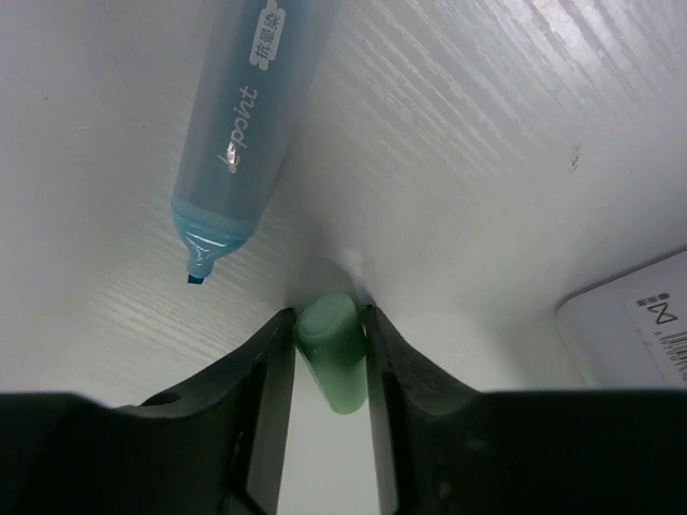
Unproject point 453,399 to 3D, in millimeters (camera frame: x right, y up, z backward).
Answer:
(18, -23, -70)

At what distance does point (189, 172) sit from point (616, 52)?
0.350 ft

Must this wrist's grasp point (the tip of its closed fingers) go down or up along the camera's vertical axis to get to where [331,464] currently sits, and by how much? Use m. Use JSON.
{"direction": "down", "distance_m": 0.084}

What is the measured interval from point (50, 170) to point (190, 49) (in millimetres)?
54

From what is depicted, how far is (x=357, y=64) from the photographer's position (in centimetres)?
10.0

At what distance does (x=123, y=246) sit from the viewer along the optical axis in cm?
13.1

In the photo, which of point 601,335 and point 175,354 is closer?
point 601,335

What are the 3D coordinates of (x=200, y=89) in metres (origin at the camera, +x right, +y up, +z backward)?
(-0.035, 0.041, -0.100)

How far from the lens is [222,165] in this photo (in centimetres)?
10.2

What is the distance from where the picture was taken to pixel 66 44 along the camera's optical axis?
0.317 feet

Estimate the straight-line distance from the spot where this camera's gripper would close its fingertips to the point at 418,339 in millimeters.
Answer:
35

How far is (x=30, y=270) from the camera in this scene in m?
0.136

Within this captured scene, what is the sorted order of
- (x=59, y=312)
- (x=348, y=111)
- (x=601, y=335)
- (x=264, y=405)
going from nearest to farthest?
1. (x=264, y=405)
2. (x=348, y=111)
3. (x=601, y=335)
4. (x=59, y=312)

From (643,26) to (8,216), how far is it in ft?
0.574

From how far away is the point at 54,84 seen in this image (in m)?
0.102

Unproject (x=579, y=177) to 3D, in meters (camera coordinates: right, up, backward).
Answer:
(0.066, 0.023, -0.119)

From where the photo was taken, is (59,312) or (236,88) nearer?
(236,88)

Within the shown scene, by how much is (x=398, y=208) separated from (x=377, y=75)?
0.124ft

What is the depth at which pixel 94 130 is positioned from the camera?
109 millimetres

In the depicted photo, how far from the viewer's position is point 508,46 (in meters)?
0.098

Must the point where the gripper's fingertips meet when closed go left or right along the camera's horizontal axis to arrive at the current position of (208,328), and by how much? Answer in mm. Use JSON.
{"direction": "left", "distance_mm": 44}

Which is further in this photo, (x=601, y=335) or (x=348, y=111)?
(x=601, y=335)

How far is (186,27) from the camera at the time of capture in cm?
9.5

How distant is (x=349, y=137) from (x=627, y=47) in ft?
0.226

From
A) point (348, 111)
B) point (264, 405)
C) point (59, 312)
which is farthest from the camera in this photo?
point (59, 312)

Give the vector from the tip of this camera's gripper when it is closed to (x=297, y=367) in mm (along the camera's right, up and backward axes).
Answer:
(-13, -23, -17)

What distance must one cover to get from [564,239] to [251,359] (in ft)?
0.330
